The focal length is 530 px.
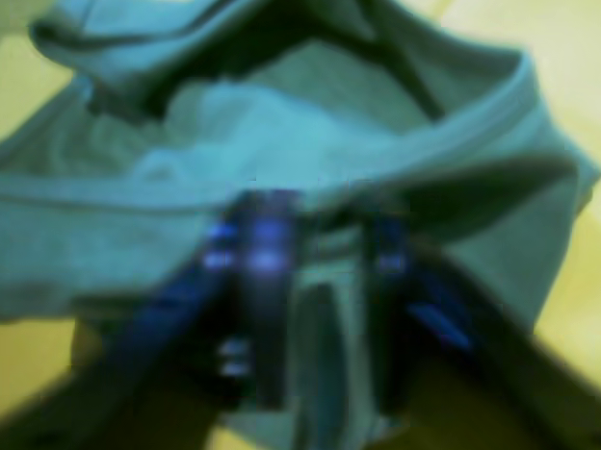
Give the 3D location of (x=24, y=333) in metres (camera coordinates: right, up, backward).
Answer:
(-0.126, -0.050, -0.243)

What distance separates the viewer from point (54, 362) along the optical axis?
238 millimetres

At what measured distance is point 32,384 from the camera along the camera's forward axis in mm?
235

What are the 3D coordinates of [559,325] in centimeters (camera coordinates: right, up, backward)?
(11.0, -4.3, -21.8)

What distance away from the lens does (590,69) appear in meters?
0.253

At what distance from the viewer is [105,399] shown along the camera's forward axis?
0.064 meters

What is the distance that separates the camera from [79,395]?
2.58 inches

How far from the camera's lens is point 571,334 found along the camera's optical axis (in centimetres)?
21.6

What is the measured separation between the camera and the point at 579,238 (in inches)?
9.01

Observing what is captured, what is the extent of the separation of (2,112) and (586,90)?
29.3 cm

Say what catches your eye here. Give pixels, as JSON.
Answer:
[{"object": "T-shirt", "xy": [105, 231]}]

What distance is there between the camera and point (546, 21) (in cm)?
26.3
